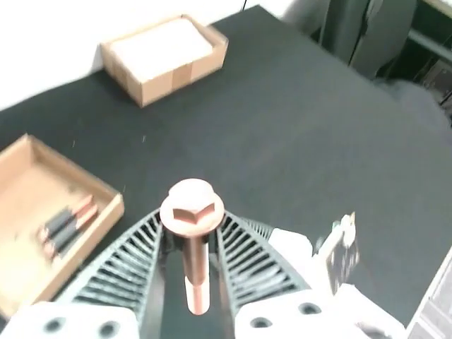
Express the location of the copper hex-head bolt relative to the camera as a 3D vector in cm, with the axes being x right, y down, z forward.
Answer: (-0.9, 1.5, 10.8)
